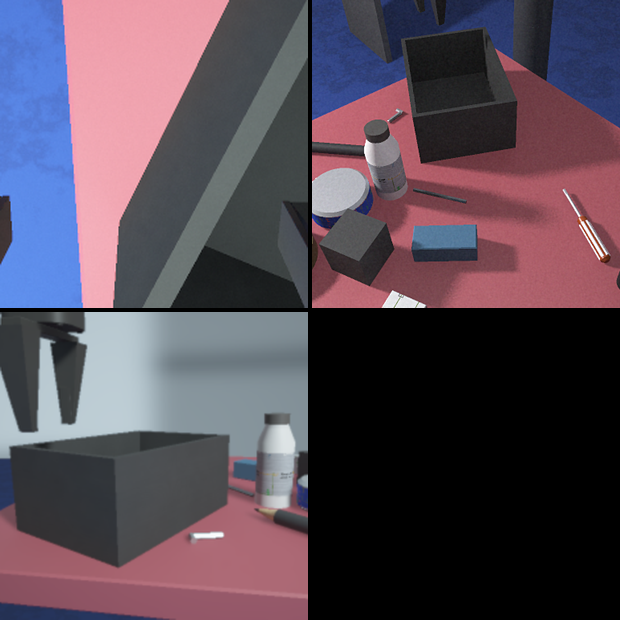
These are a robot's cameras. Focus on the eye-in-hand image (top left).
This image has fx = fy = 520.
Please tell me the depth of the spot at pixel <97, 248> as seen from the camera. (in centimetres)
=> 23.2 cm
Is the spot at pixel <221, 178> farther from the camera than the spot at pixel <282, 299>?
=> No
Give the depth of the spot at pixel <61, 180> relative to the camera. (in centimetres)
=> 104.8 cm
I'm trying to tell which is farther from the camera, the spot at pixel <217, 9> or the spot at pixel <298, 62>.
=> The spot at pixel <217, 9>
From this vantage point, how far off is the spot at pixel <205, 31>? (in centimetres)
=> 20.2 cm
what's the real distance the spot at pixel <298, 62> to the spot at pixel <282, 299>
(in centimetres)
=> 12.9 cm
